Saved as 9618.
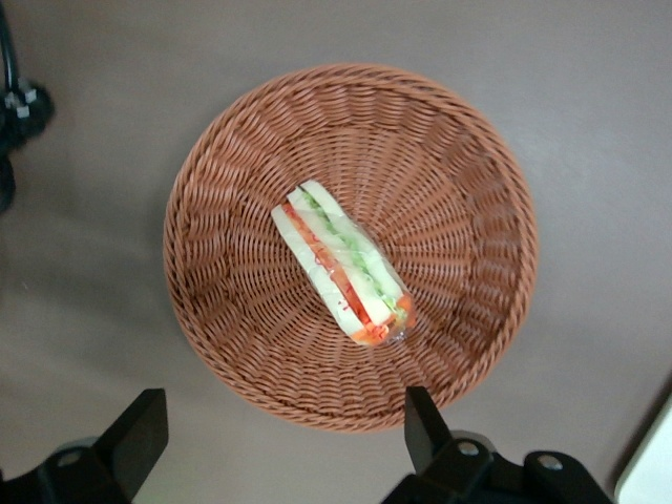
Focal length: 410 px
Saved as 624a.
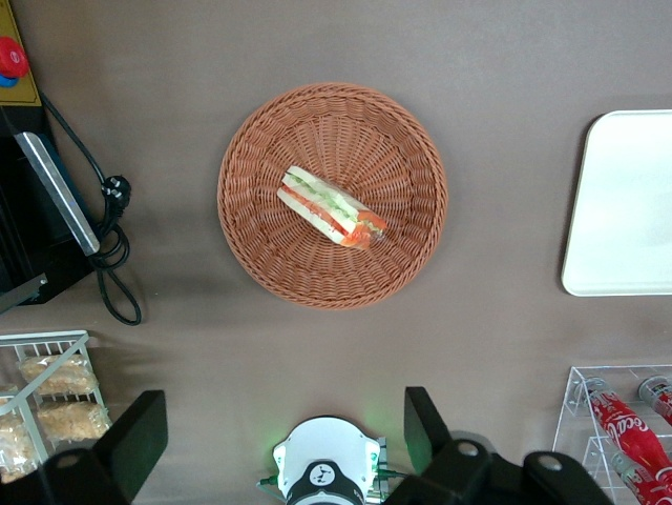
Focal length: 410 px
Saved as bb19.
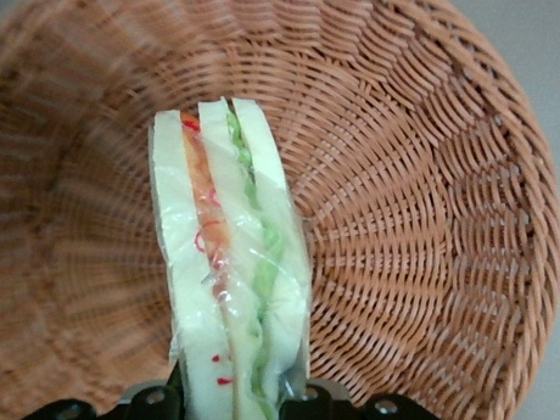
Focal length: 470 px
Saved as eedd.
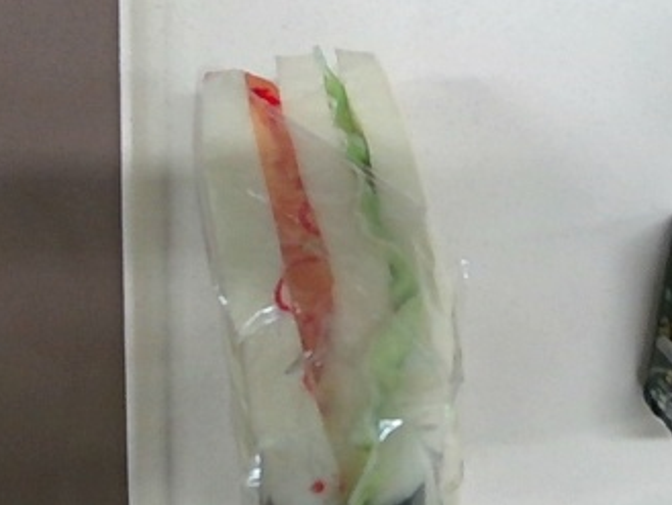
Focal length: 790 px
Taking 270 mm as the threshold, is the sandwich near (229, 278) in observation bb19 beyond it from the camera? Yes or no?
No
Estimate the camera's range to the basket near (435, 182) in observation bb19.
The range from the camera to the basket near (435, 182) in observation bb19 is 244 mm.
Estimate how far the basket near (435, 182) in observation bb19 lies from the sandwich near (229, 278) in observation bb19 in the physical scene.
The Euclidean distance from the sandwich near (229, 278) in observation bb19 to the basket near (435, 182) in observation bb19 measures 151 mm.
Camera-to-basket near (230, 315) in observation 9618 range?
The photo places the basket near (230, 315) in observation 9618 at a depth of 363 mm.
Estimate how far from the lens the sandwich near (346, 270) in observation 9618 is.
Along the camera's viewing axis, the sandwich near (346, 270) in observation 9618 is 267 mm out.
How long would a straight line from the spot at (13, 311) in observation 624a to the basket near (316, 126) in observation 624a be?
The 3D distance between the spot at (13, 311) in observation 624a and the basket near (316, 126) in observation 624a comes to 556 mm.
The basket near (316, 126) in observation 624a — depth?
From the lens, the basket near (316, 126) in observation 624a is about 530 mm away.
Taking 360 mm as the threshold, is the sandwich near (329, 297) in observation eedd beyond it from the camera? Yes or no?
No
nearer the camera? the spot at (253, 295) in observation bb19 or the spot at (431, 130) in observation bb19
The spot at (253, 295) in observation bb19 and the spot at (431, 130) in observation bb19 differ in depth, and the closer of them is the spot at (253, 295) in observation bb19.
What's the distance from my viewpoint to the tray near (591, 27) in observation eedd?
The depth at the tray near (591, 27) in observation eedd is 247 mm.
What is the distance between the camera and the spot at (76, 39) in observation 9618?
Seen from the camera, the spot at (76, 39) in observation 9618 lies at a depth of 339 mm.
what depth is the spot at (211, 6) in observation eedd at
The spot at (211, 6) in observation eedd has a depth from the camera of 252 mm.
